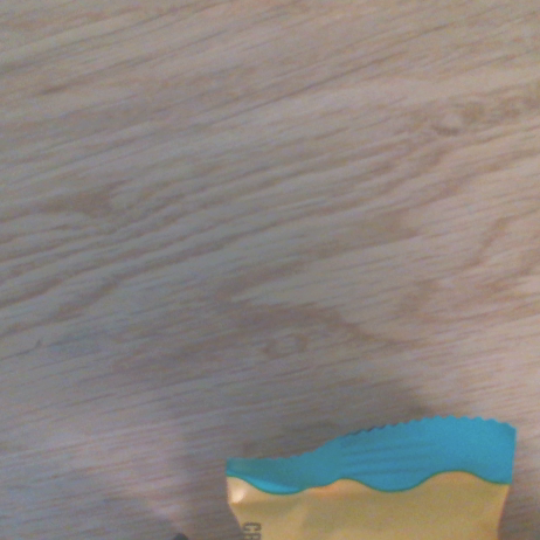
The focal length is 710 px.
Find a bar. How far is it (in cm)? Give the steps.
Location: (372, 487)
Endpoints: (227, 478), (512, 478)
Size in the image = 512 − 227 = 285 px
Actual size ≈ 5.3 cm
Depth = focal length × actual size ÷ size in the image = 710 × 5.3 ÷ 285 = 13.2 cm
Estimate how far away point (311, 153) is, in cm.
15.3
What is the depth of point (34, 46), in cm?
15.6
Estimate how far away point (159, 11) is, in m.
0.156
